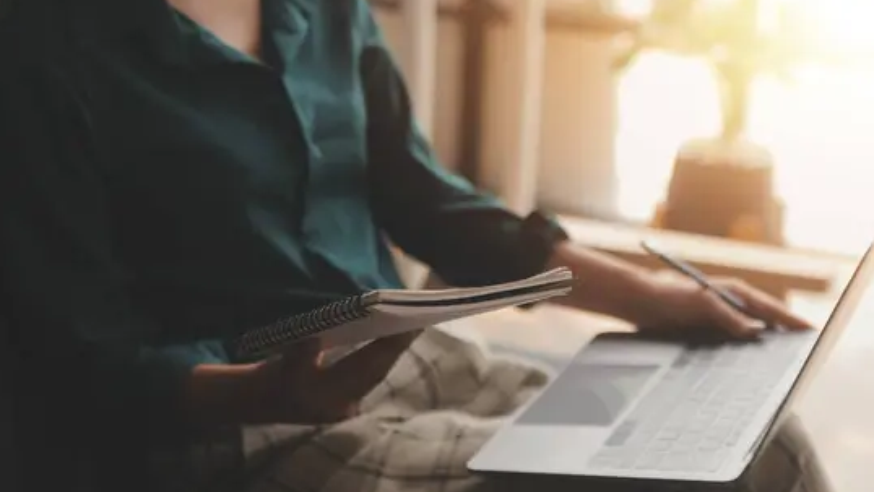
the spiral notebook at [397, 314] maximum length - 20 cm
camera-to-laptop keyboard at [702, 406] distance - 136 cm
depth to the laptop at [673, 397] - 138 cm
